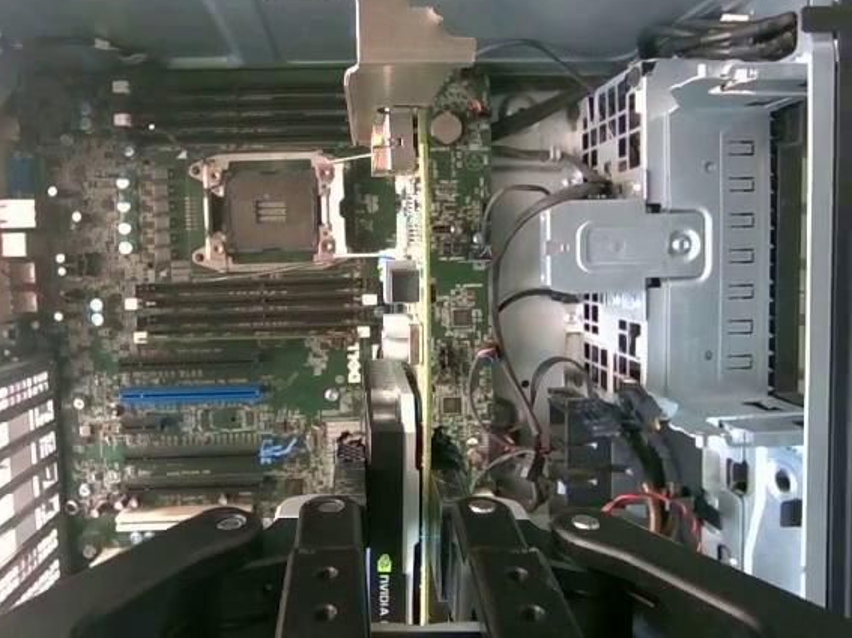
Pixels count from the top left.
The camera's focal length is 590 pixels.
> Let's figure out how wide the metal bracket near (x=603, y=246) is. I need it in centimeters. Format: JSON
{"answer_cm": 4.7}
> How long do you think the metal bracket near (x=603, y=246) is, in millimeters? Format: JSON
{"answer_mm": 87}
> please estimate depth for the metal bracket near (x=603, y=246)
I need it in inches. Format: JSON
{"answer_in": 12.2}
